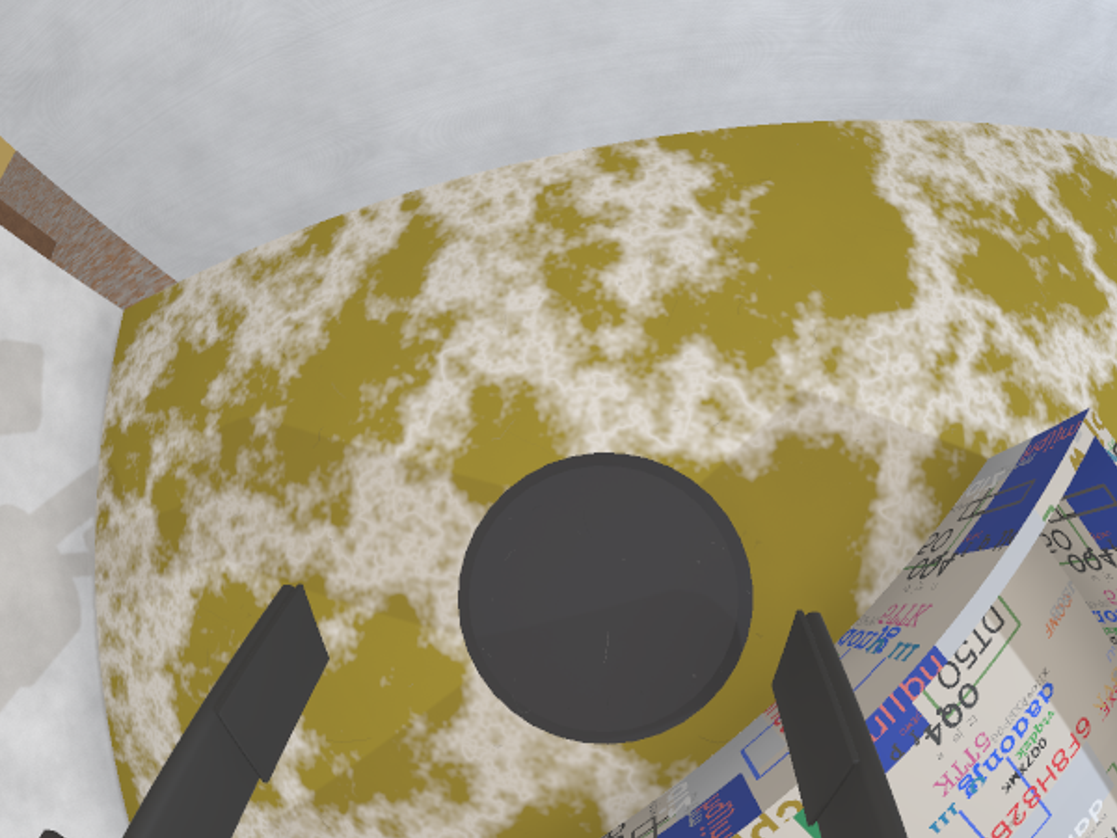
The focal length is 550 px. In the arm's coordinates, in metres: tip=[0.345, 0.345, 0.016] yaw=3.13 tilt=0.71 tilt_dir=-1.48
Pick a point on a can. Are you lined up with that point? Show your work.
Can: pixel (605, 598)
Spot straight below the gripper: (550, 643)
Gap right in the image ≈ 0.012 m
Gap up in the image ≈ 0.010 m
Image right, in the arm's axes = (cos(yaw), sin(yaw)) = (cos(3.13), sin(3.13)) = (-1.000, 0.012)
Image up, in the arm's axes = (-sin(yaw), cos(yaw)) = (-0.012, -1.000)
Move = gap right × image right + gap up × image up = 0.012 × (-1.000, 0.012) + 0.010 × (-0.012, -1.000) = (-0.012, -0.010) m
Goal = tip + move = (0.345, 0.345) + (-0.012, -0.010) = (0.333, 0.335) m
Length of the move = √((-0.012)² + (-0.010)²) = 0.016 m
Lined up (within 0.02 m)? 0.016 < 0.02, so yes
